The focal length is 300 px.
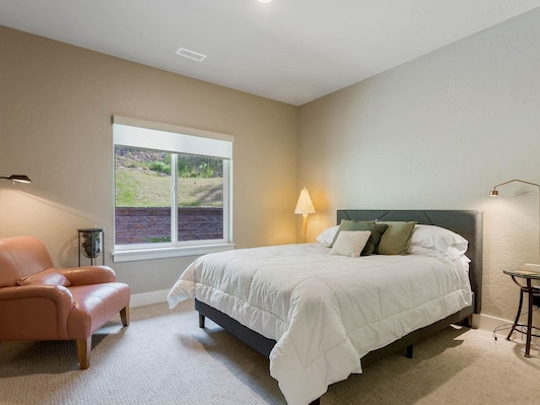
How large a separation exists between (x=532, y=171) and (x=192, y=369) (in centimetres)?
322

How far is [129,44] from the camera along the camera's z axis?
300 cm

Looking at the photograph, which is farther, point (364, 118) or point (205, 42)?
point (364, 118)

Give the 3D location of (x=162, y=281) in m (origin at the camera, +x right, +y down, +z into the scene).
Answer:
(-1.33, 0.98, 3.55)

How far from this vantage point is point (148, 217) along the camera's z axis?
359 cm

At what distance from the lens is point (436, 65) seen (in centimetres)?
330

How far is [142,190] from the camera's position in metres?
3.55

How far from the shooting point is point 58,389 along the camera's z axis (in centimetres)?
177

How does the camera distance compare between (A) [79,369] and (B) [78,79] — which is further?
(B) [78,79]

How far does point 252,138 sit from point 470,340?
341 centimetres

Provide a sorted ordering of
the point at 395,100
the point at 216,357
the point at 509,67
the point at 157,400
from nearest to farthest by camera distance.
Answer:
the point at 157,400 → the point at 216,357 → the point at 509,67 → the point at 395,100

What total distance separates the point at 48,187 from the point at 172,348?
2.04m

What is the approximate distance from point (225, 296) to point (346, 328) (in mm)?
959

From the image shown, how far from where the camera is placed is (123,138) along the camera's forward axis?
333 centimetres

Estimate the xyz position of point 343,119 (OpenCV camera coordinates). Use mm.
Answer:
(1018, -1164, 4238)

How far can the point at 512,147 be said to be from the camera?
2.80 metres

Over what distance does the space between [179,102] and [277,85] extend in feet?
4.49

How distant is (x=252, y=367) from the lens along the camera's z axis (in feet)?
6.91

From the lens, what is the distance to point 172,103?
11.9 ft

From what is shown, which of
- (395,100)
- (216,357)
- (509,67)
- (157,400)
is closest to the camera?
(157,400)

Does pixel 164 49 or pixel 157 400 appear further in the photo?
pixel 164 49

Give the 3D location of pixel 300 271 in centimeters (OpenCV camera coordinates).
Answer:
(20, 47, 202)

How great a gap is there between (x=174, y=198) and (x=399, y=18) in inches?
120
